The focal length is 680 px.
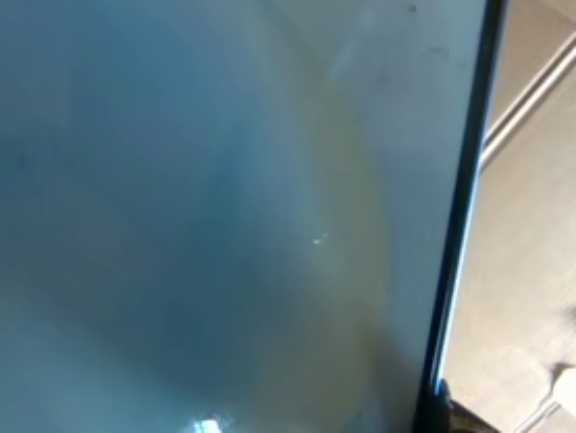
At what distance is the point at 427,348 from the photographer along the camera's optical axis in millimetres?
84

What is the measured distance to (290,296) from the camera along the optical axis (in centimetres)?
7.8

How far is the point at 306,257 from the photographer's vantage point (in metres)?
0.077

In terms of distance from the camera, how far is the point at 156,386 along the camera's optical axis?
0.259 feet

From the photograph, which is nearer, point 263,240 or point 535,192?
point 263,240

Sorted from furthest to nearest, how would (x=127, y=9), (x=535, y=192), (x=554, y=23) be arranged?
1. (x=535, y=192)
2. (x=554, y=23)
3. (x=127, y=9)

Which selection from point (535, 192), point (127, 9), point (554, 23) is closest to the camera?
point (127, 9)

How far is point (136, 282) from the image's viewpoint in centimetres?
7.4

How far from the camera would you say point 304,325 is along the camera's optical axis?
0.080 m

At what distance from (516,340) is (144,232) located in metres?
1.047

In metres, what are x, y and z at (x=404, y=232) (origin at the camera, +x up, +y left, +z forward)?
(-0.002, -0.012, 0.078)

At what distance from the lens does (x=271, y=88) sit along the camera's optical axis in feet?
0.228

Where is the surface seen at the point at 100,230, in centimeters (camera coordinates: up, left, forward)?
(-0.2, 2.0, 7.1)

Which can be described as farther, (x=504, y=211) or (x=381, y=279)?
(x=504, y=211)

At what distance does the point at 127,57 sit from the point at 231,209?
2.0 centimetres

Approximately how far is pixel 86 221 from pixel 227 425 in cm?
3.1

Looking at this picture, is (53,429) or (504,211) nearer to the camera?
(53,429)

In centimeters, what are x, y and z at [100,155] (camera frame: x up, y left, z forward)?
(0.6, 1.9, 6.8)

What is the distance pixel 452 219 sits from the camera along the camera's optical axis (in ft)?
0.257

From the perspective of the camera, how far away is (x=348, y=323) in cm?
8.1

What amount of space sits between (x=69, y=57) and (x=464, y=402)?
1102 millimetres

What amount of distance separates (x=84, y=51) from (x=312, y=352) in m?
0.043

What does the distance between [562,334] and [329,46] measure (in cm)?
105.5
